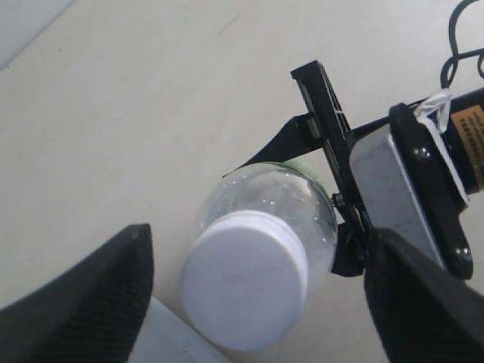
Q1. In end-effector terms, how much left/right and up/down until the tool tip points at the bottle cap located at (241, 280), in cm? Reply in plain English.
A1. Shift it 0.7cm left and 0.7cm down.

